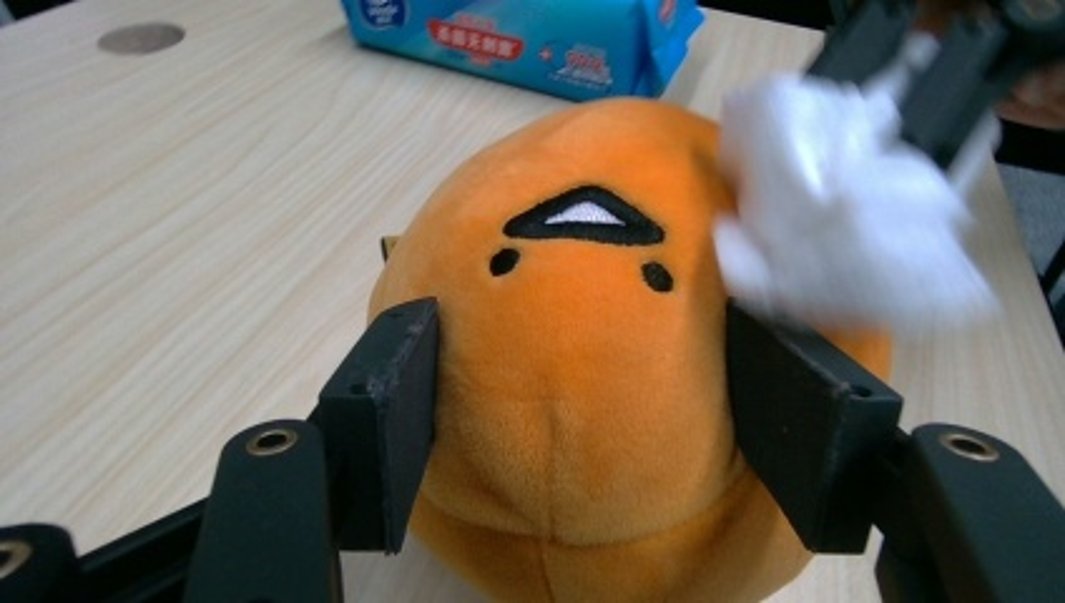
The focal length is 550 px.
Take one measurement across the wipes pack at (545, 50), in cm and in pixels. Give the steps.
Actual size: about 18.1 cm
Edges: (388, 50), (684, 50)
Size in the image = 684 - 388 = 296 px
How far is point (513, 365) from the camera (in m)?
0.084
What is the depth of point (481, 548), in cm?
8.9
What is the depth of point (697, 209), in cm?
9.2
